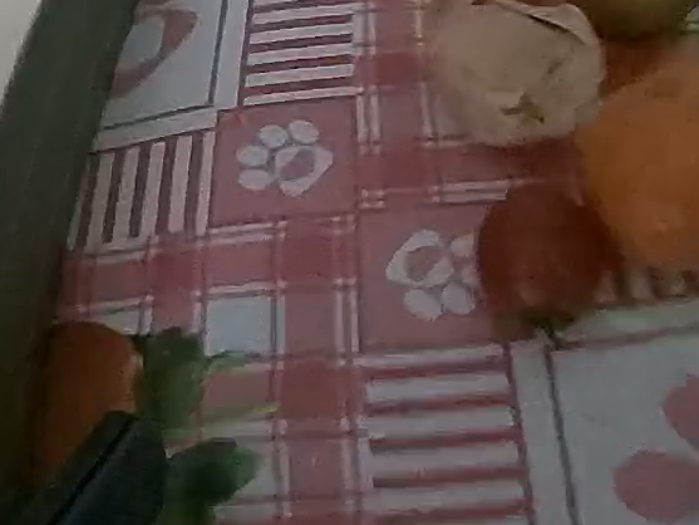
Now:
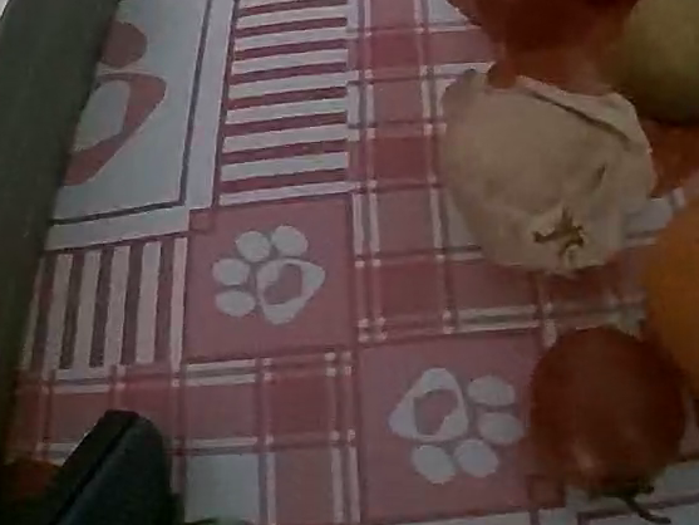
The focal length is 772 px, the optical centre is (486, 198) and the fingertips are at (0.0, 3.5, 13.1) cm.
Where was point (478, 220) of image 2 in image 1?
[461, 112]
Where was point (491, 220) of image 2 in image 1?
[468, 106]
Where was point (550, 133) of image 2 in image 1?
[514, 33]
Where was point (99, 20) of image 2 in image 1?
out of view
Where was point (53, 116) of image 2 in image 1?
[99, 48]
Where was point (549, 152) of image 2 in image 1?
[512, 46]
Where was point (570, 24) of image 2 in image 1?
out of view
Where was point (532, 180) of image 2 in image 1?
[499, 67]
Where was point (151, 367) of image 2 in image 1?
[180, 234]
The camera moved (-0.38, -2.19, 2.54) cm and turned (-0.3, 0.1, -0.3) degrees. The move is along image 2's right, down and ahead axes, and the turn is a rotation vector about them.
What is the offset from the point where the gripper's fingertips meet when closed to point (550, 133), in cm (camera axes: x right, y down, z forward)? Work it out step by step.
In image 1: (514, 33)
Lens distortion: small
Corrected for the turn = (514, 33) rotated by (0.3, -0.1, 0.3) degrees = (514, 29)
Parallax in y = 29 - 133 = -104 px
Pixels from centre = 29 - 198 = -169 px
Depth = (focal length * move down - pixels from centre * move ahead) / parallax = (772 * (-2.19) - (-169) * 2.54) / (-104) = (-1690.68 - (-429.26)) / (-104) = -1261.42 / (-104) = 12.1 cm
Right of the camera = (x - centre x) * depth / focal length = (550 - 486) * 12.1 / 772 = 1.0 cm
Down from the camera = (y - centre y) * depth / focal length = (133 - 198) * 12.1 / 772 = -1.0 cm
From the fingertips = (right, down, depth) - fingertips = (1.0, -1.0, 12.1) - (0.0, 3.5, 13.1) = (1.0, -4.5, -1.0) cm
Between the fingers? no
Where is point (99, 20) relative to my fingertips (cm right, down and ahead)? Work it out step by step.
In image 1: out of view, so can't triangulate
Depth by eye ~ 15.5 cm
Right of the camera ~ -8.7 cm
Down from the camera ~ -4.0 cm
From the fingertips = (right, down, depth) - fingertips = (-8.7, -4.0, 15.5) - (0.0, 3.5, 13.1) = (-8.7, -7.5, 2.4) cm
Between the fingers? no
